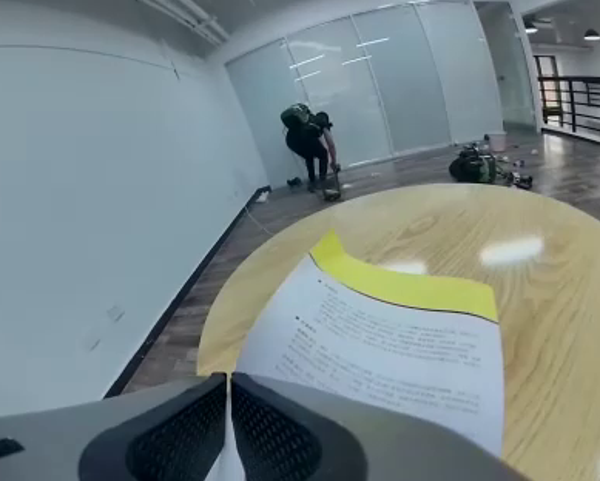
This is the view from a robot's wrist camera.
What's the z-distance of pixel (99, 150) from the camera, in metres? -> Approximately 1.130 m.
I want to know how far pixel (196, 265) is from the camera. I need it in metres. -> Approximately 1.985 m.
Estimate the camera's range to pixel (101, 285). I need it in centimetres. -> Approximately 99.4 cm.
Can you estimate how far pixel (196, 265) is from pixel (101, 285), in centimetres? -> Approximately 100.8 cm.
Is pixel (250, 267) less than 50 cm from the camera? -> Yes.
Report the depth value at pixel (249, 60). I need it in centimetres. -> Approximately 333.4 cm.
